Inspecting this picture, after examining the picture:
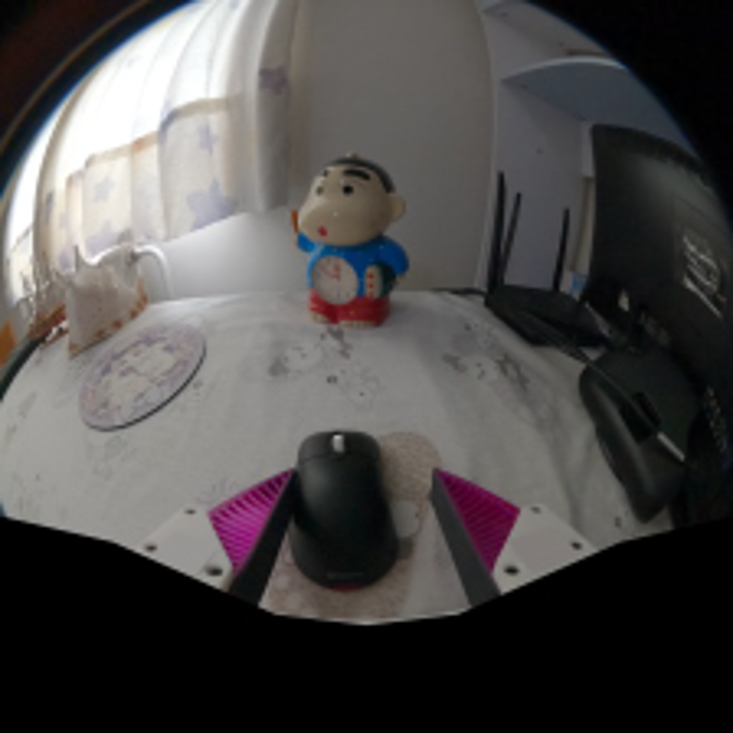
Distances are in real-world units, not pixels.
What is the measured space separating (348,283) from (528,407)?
0.832ft

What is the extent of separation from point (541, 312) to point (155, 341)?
58.8cm

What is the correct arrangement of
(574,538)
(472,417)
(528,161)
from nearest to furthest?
(574,538) < (472,417) < (528,161)

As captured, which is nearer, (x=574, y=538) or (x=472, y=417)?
(x=574, y=538)

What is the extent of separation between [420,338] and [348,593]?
30.1cm

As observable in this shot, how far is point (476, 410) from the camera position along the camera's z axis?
266mm

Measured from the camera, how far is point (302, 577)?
142 millimetres

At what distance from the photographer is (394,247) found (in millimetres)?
332

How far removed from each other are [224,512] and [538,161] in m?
0.802

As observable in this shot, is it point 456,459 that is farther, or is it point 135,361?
point 135,361

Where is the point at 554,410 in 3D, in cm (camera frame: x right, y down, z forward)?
(20.8, 5.0, 26.5)

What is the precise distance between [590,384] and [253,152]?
0.696 metres

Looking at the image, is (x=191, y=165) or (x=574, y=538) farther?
(x=191, y=165)

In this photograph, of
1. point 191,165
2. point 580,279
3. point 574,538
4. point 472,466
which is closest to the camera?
point 574,538

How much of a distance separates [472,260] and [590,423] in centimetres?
52.1

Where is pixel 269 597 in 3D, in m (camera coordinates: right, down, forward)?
(-0.062, 0.147, 0.127)

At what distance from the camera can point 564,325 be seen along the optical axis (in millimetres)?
365

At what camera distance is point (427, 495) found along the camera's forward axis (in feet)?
0.642

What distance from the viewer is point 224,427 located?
237 millimetres

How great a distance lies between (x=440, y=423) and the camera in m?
0.253

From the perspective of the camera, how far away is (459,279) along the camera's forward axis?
68.4 cm

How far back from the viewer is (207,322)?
1.259 feet

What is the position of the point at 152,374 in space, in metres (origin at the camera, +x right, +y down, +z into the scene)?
(-0.270, 0.012, 0.284)
